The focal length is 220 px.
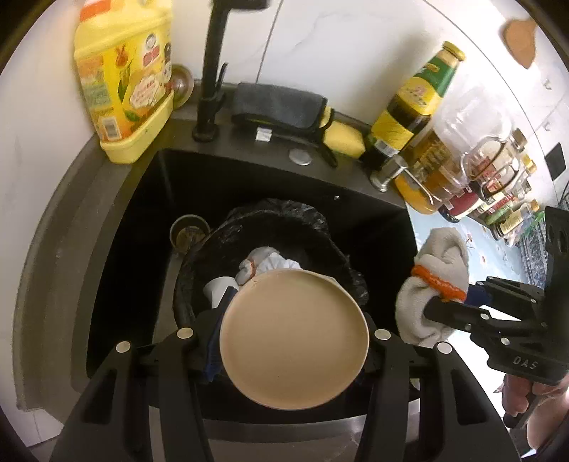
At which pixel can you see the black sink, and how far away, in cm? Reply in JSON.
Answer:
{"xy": [124, 269], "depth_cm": 21.1}

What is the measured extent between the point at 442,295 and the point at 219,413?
0.215m

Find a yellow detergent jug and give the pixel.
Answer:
[124,78]

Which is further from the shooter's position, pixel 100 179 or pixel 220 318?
pixel 100 179

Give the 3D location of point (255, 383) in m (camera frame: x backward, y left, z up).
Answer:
(-0.061, 0.010, -0.048)

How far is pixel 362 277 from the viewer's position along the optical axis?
1.022 ft

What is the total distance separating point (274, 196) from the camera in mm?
327

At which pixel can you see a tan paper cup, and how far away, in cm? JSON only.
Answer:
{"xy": [294, 338], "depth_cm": 6.8}

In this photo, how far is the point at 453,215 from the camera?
35.1cm

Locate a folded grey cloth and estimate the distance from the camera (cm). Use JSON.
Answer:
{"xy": [277, 103], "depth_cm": 27.8}

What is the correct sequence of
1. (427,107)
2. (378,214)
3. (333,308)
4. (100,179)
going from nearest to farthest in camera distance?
(333,308) → (100,179) → (427,107) → (378,214)

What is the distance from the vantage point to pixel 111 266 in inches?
7.06

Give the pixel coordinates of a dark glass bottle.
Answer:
(408, 110)

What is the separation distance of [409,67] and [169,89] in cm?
36.4

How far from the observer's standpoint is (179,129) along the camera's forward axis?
0.270 m

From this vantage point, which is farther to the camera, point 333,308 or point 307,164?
point 307,164

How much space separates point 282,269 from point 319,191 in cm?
25.6

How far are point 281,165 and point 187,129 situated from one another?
0.502ft

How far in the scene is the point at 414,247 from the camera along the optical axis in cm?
29.8

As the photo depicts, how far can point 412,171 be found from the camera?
0.306 metres

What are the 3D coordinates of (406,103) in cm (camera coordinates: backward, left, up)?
(-23.7, -17.3, 19.2)

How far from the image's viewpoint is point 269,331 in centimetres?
6.9
